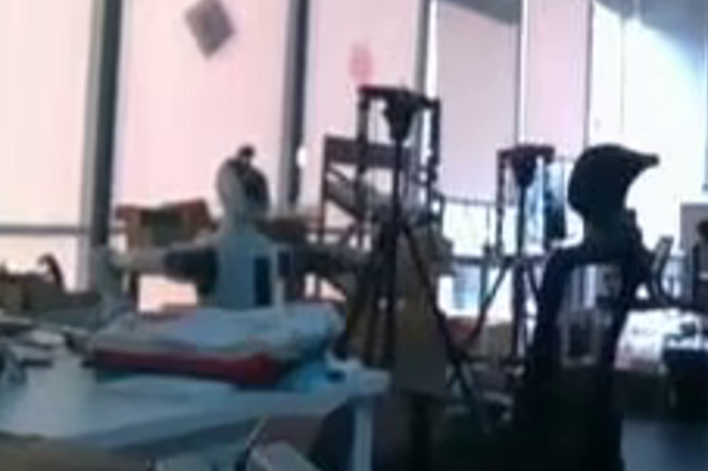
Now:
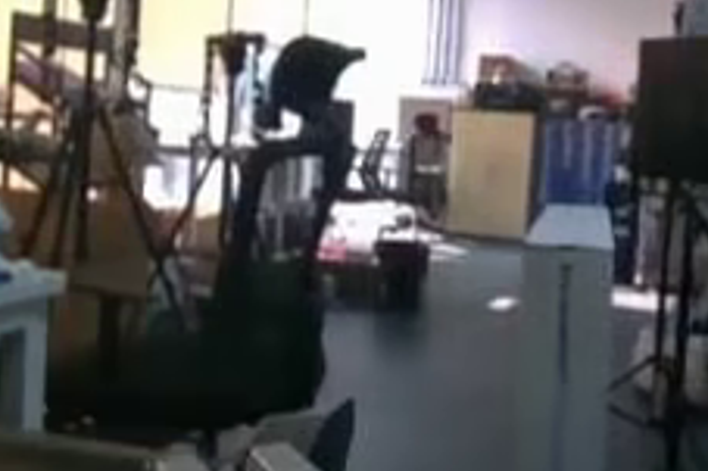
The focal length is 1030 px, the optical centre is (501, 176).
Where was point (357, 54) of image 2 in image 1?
[651, 160]
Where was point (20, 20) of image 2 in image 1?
[332, 143]
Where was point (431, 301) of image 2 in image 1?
out of view
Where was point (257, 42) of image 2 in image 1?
[546, 153]
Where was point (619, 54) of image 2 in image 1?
out of view
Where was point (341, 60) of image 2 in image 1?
[636, 167]
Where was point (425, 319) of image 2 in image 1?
out of view
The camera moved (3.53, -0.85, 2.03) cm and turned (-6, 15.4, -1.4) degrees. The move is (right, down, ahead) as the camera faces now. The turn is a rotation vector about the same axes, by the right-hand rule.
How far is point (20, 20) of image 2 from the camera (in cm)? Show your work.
Same point in image 1: (332, 143)
Lens distortion: small
Without the rotation = (332, 143) rotated by (6, -15.4, 1.4) degrees = (26, 18)
Parallax in x = 26 − 20 = 6 px, too small to triangulate
Estimated depth ≈ 522.1 cm
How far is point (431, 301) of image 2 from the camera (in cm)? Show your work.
Same point in image 1: out of view, so can't triangulate
Estimated depth ≈ 542.6 cm
